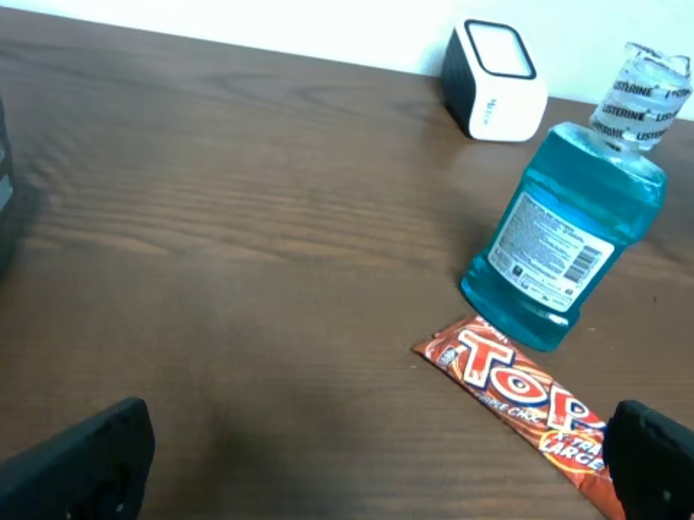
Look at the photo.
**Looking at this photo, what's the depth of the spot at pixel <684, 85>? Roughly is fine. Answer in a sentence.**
The camera's distance to the spot at pixel <684, 85> comes out to 8 in.

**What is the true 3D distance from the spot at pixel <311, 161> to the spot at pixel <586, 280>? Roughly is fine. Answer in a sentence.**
The direct distance between the spot at pixel <311, 161> and the spot at pixel <586, 280> works out to 10 in.

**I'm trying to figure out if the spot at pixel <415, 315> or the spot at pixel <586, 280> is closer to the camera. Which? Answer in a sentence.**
Out of the spot at pixel <415, 315> and the spot at pixel <586, 280>, closest to the camera is the spot at pixel <586, 280>.

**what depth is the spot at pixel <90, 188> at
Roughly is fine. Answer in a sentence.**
Relative to the camera, the spot at pixel <90, 188> sits at a depth of 13 in.

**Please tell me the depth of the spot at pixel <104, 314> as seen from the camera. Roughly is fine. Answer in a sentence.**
From where the picture was taken, the spot at pixel <104, 314> is about 11 in away.

